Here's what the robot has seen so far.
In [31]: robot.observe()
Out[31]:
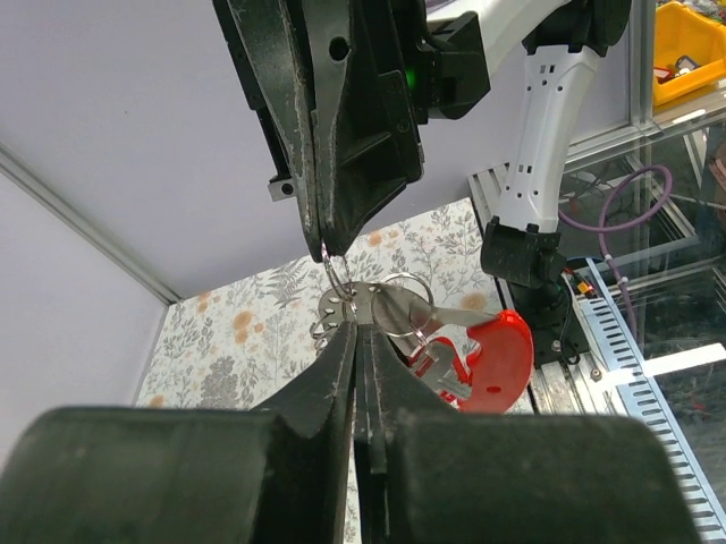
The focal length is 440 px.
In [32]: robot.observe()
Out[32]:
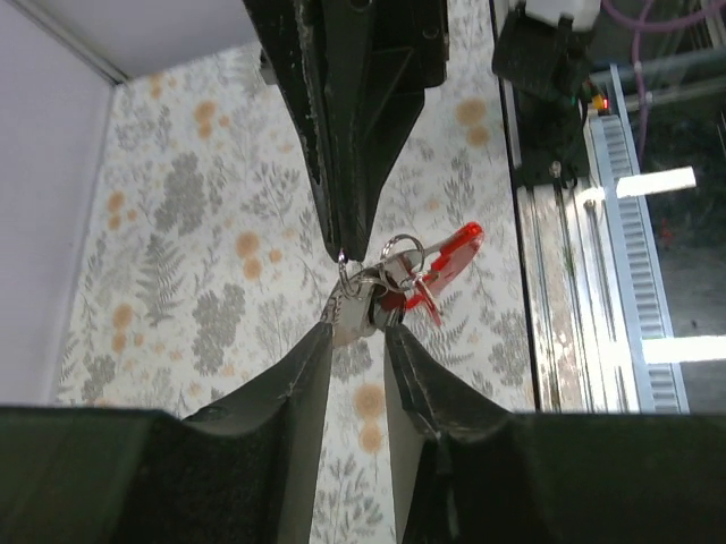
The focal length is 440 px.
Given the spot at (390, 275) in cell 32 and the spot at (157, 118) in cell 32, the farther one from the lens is the spot at (157, 118) in cell 32.
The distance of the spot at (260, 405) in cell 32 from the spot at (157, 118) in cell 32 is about 85 cm.
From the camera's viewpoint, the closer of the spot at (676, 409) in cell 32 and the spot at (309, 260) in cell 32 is the spot at (676, 409) in cell 32.
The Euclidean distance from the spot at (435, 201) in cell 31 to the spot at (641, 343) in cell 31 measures 47 cm.
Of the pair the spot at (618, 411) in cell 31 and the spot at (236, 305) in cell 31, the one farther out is the spot at (236, 305) in cell 31.
